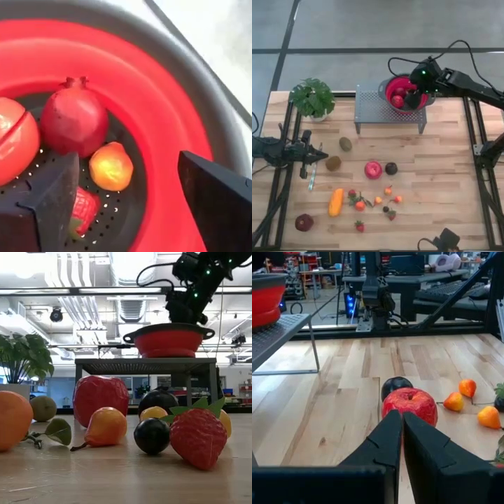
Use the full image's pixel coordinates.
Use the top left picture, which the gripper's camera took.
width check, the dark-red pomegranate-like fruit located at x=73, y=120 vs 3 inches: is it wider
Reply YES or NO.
NO
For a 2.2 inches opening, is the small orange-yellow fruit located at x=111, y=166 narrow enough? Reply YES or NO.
YES
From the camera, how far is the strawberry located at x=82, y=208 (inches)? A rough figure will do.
about 6 inches
